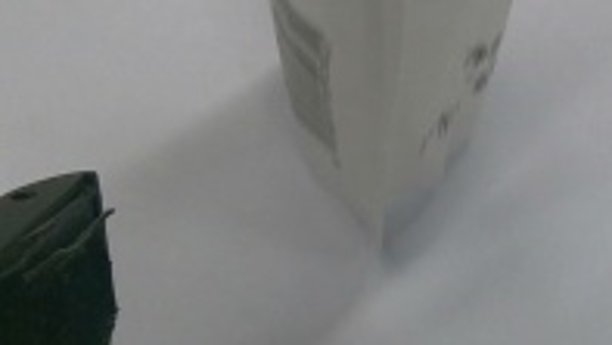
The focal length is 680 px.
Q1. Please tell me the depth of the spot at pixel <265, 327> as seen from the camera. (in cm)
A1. 13.8 centimetres from the camera.

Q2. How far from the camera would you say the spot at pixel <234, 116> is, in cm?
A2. 17.0 centimetres, roughly.

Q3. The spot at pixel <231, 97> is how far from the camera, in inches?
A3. It's roughly 6.8 inches from the lens.

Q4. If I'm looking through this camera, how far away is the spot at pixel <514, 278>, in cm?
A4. 14.4 centimetres or so.

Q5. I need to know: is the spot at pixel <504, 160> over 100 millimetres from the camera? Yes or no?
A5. yes

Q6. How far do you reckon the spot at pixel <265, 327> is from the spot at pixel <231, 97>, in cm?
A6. It's about 6.2 centimetres.

